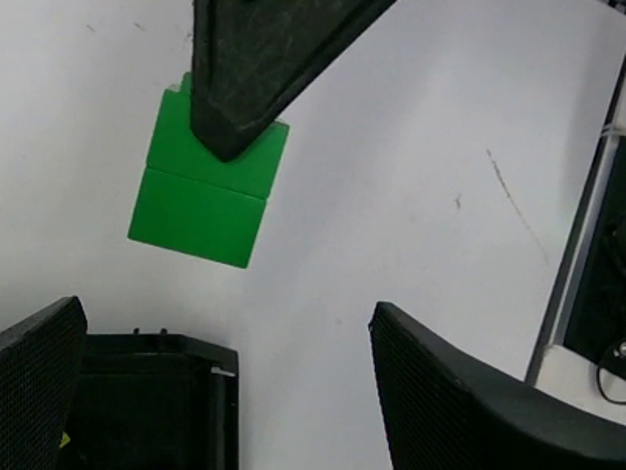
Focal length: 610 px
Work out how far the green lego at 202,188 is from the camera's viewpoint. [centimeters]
14.4 centimeters
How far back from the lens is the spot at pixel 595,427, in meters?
0.082 meters
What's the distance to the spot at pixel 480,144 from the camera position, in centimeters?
49.9 centimeters
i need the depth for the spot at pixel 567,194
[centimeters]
50.6 centimeters
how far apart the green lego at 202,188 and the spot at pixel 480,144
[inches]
15.5 inches
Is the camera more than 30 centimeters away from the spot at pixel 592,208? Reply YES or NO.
YES
